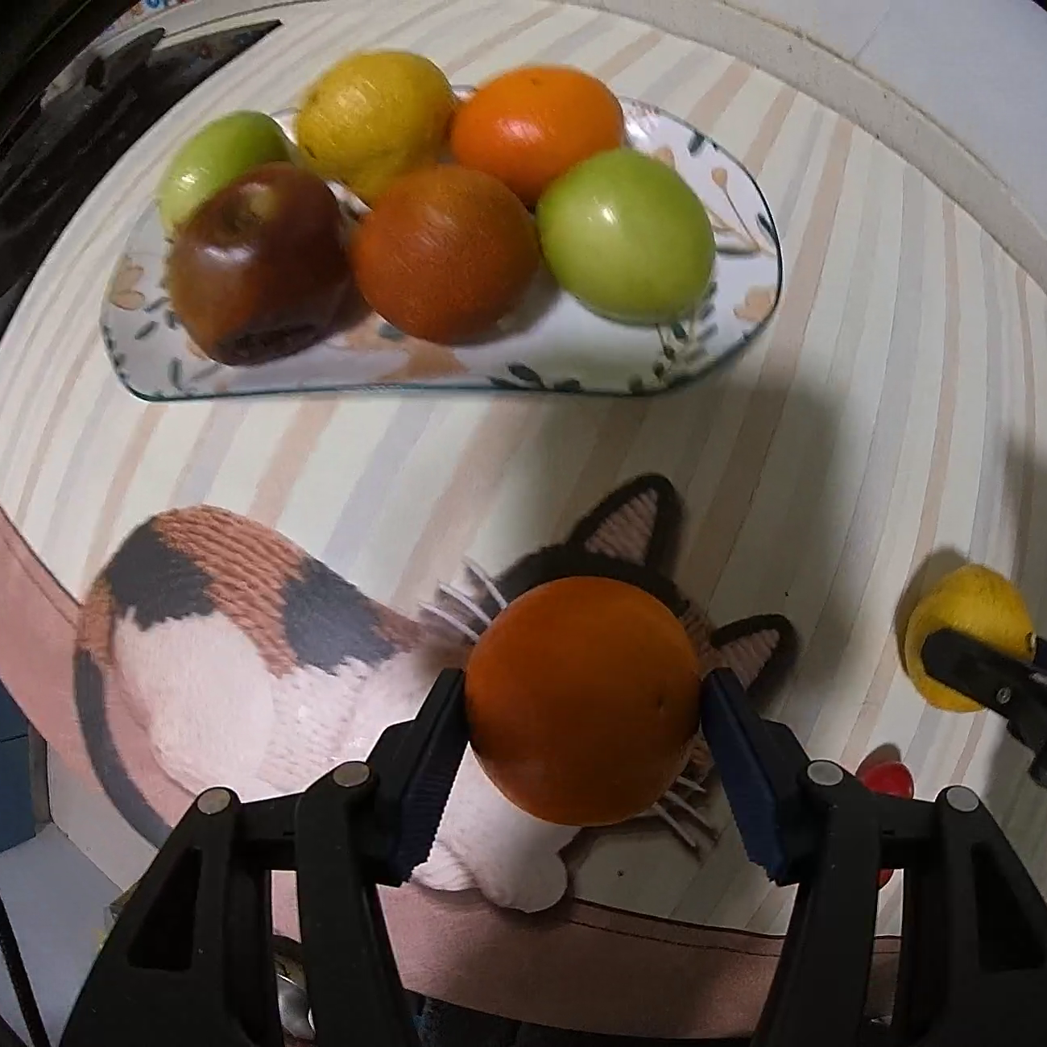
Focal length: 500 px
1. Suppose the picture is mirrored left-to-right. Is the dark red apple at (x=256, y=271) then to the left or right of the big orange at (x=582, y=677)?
right
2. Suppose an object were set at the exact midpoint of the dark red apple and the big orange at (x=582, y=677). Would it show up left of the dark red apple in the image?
no
